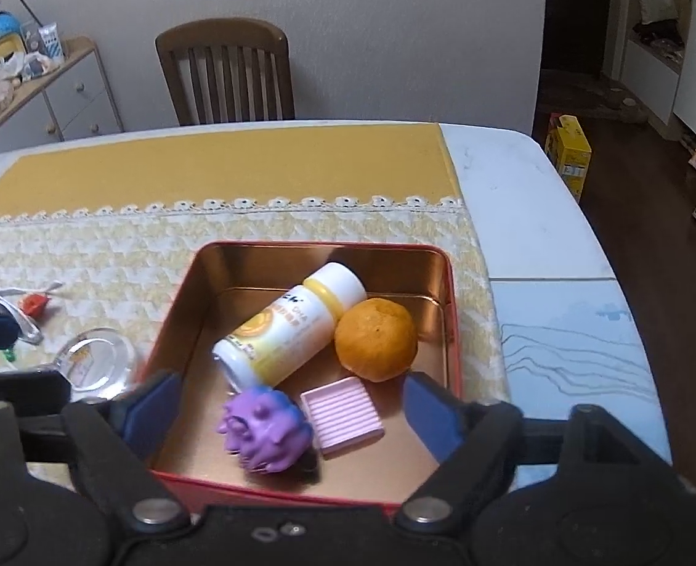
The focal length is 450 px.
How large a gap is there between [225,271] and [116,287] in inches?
5.00

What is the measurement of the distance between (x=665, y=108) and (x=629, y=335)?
2.46 metres

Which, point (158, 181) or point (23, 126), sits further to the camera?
point (23, 126)

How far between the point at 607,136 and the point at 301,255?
2.30 m

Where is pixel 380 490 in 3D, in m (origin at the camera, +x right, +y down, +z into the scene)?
(0.022, 0.123, 0.254)

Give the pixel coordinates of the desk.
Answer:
(538, 196)

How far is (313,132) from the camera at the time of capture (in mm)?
563

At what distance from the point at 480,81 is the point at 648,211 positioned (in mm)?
1018

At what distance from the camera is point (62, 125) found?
963 mm

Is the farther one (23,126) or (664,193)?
(664,193)

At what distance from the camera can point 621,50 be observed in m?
2.25

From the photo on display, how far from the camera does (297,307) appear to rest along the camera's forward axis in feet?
0.96

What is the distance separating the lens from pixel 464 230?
0.42 m

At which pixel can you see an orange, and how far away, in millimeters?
(375,341), 273 millimeters

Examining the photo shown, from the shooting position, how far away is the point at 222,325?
13.72 inches

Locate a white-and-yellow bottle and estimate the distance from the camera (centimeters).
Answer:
(289,332), 28.5 centimeters

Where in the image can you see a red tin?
(452,320)

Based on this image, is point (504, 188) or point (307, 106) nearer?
point (504, 188)

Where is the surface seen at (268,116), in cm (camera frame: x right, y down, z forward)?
(-20.0, -43.1, 112.1)

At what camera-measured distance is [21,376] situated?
137 mm

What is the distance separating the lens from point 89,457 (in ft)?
0.21

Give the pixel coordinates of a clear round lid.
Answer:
(98,363)

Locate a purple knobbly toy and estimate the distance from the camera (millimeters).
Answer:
(264, 428), 233 millimeters
